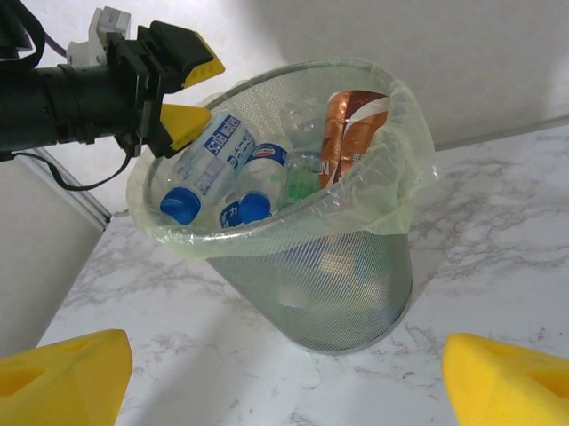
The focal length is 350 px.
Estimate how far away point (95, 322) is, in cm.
66.0
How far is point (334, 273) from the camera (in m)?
0.319
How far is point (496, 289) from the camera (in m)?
0.435
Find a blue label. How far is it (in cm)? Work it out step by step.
Position in the image: (269, 151)
Opposite edges: (252, 152), (286, 154)
Size in the image = √((286 − 252)² + (154 − 152)²) = 34 px
Actual size ≈ 3.8 cm
Distance = focal length × actual size / size in the image = 350 × 3.8 / 34 = 39.1 cm
